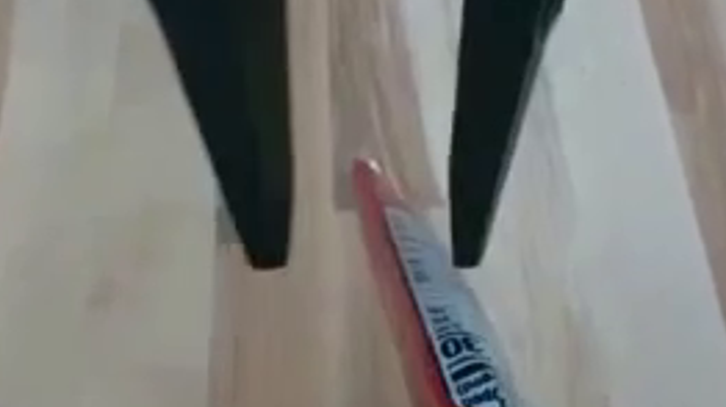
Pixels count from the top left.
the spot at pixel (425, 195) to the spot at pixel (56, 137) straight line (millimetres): 143
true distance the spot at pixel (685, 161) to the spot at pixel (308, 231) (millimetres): 142
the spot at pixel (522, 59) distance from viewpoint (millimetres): 131
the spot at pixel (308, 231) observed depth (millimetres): 324
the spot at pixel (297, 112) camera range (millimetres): 355
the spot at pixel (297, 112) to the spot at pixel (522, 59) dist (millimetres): 230
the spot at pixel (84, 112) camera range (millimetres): 359
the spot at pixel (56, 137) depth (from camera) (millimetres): 353
